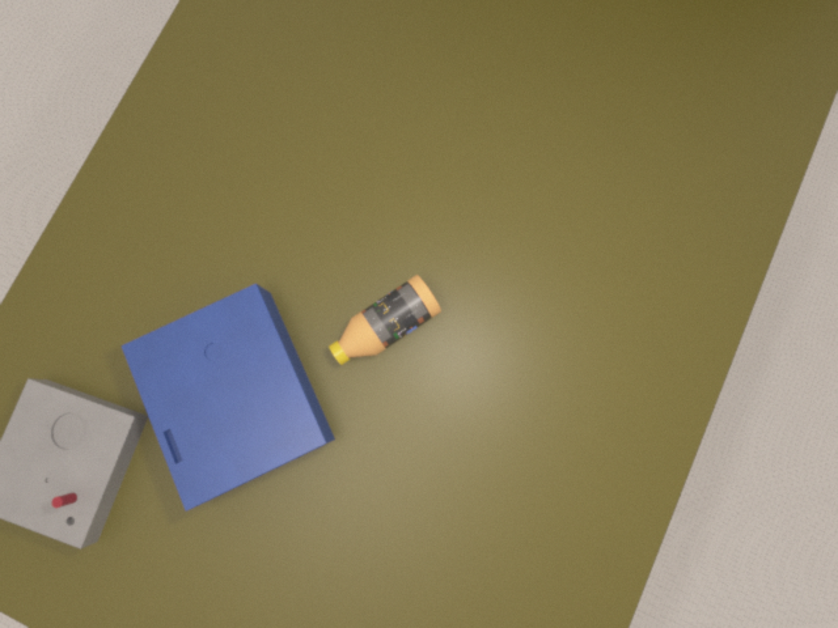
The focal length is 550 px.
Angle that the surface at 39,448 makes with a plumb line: 90°
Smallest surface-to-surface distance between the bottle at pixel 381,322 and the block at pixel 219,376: 4.7 centimetres
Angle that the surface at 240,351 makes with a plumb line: 90°
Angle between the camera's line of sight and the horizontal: 81°
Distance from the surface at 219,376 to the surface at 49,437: 24.1 centimetres
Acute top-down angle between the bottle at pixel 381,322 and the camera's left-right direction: 34°
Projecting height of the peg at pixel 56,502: 2.9 centimetres
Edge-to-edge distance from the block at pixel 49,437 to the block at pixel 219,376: 3.0 centimetres
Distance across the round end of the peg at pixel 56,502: 1.3 centimetres
